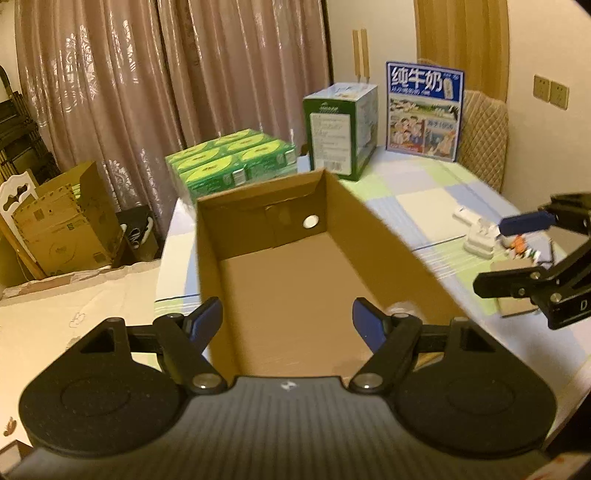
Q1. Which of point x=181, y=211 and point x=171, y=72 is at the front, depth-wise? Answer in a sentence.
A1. Of point x=181, y=211 and point x=171, y=72, nearest the camera position is point x=181, y=211.

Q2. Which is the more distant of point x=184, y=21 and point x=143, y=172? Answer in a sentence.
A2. Seen from the camera, of point x=184, y=21 and point x=143, y=172 the further one is point x=143, y=172.

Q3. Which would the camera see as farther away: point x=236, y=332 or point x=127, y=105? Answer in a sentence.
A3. Between point x=236, y=332 and point x=127, y=105, the more distant from the lens is point x=127, y=105.

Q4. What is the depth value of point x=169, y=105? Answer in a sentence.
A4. Point x=169, y=105 has a depth from the camera of 1.276 meters.

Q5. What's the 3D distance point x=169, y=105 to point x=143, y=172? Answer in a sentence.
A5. The distance from point x=169, y=105 to point x=143, y=172 is 0.456 meters.

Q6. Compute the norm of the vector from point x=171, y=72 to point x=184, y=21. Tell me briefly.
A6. Straight-line distance, point x=171, y=72 to point x=184, y=21: 0.297 meters.

